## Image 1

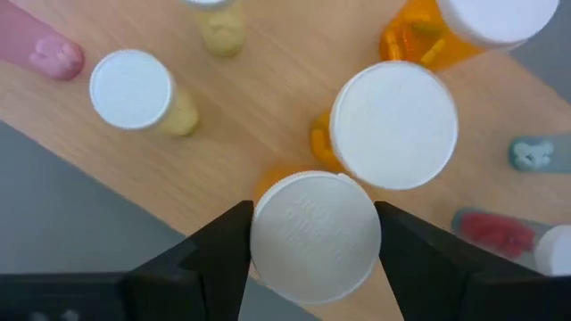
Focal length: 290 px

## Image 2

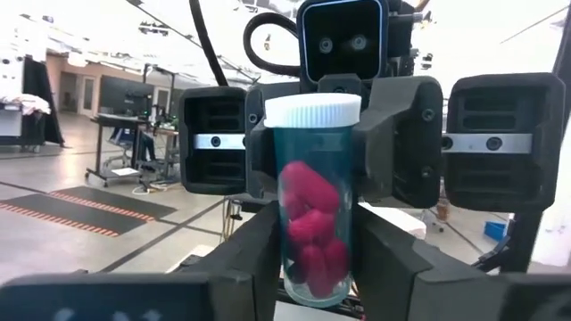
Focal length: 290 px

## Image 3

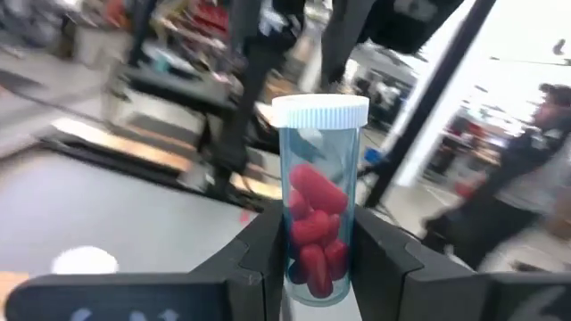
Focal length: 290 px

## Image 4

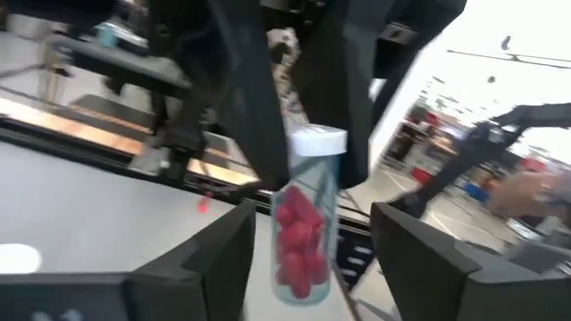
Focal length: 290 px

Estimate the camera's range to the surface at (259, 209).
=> Its depth is about 60.4 cm.
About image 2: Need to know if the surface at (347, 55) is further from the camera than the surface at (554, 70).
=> Nope
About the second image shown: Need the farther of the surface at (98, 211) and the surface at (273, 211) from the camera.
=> My answer is the surface at (98, 211).
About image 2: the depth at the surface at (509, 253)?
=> It's 56.5 cm away.
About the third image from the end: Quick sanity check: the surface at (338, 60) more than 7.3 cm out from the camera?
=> Yep
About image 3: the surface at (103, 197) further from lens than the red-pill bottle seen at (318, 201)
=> Yep
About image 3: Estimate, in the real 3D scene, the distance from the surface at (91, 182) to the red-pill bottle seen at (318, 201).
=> 56.6 cm or so.
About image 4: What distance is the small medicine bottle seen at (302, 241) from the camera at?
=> 10.6 cm, roughly.
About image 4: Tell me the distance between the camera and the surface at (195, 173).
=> Maybe 59.9 cm.
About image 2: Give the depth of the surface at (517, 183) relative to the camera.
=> About 12.6 cm.
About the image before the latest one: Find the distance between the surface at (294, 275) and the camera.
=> That's 9.0 cm.
